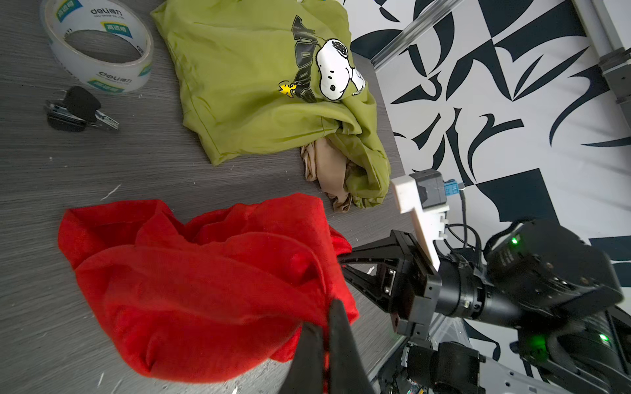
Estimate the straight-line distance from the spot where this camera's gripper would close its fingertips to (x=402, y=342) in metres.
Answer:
0.51

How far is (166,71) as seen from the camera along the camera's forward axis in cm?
31.9

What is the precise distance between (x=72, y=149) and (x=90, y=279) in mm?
148

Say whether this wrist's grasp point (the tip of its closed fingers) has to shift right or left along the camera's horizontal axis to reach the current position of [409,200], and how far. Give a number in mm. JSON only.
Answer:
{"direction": "right", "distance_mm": 83}

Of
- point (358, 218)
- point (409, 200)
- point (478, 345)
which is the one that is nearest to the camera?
point (409, 200)

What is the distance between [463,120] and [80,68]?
775 millimetres

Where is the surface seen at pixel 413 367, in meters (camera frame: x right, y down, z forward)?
(0.186, 0.343, 0.451)

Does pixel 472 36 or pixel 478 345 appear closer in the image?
pixel 472 36

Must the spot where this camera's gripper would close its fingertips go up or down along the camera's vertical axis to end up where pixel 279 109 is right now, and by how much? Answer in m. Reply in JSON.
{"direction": "up", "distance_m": 0.162}

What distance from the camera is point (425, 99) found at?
0.70m

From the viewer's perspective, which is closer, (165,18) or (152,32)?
(165,18)

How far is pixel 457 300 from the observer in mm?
220

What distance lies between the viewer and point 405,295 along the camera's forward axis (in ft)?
0.69

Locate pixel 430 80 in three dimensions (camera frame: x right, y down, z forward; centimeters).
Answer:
(33.4, -31.4, 68.3)

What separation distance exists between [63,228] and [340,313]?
27.1 centimetres

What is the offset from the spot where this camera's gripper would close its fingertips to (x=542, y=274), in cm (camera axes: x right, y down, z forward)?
(17.2, 1.2, 7.7)

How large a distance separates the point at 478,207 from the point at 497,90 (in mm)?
292

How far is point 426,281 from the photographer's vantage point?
19.1 cm

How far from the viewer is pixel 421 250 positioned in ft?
0.73

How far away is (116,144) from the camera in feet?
0.86

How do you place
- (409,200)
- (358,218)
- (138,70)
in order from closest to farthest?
1. (409,200)
2. (138,70)
3. (358,218)

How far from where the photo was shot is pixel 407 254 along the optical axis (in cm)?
21.7

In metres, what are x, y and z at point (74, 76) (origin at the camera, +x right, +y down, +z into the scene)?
(-0.286, -0.120, 0.253)

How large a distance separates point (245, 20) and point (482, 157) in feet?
2.11

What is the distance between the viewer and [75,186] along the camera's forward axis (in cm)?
23.3

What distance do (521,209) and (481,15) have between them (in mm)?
487

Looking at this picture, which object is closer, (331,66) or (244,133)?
(244,133)
